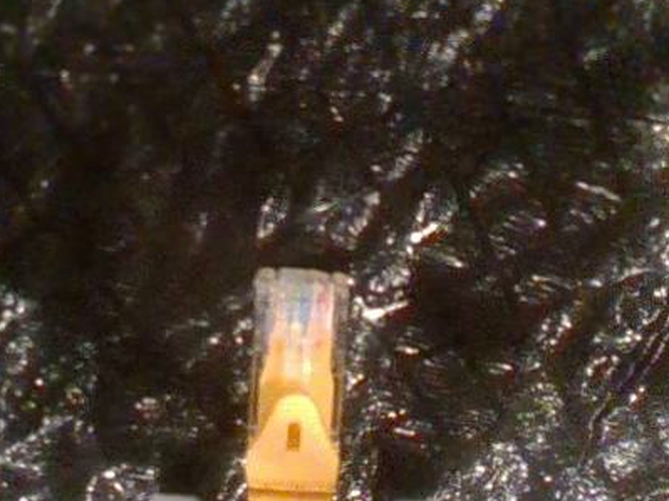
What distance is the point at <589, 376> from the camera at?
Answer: It's 14 cm away.
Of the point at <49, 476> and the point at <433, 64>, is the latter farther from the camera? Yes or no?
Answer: No.
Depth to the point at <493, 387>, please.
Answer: Around 14 cm.
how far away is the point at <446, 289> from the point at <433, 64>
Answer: It's about 3 cm.
